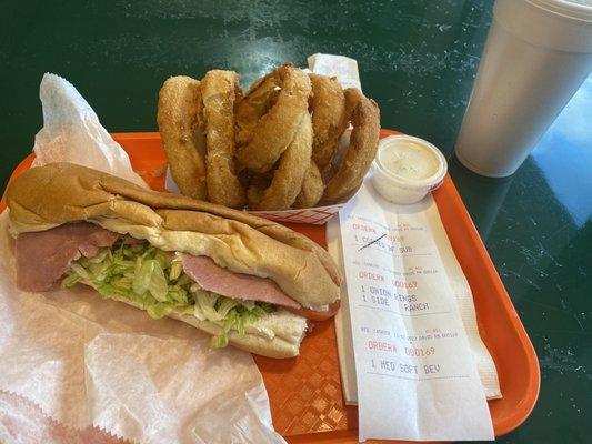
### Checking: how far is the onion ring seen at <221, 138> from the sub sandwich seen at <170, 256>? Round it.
about 10 cm

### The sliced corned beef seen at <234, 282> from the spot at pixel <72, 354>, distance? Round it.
about 13 cm

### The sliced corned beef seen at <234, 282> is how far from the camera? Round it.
about 46 cm

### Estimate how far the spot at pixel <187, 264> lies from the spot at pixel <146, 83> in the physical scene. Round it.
about 33 cm

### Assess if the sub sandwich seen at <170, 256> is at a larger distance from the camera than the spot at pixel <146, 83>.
nope

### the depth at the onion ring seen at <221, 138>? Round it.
about 50 cm

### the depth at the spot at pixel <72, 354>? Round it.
about 46 cm

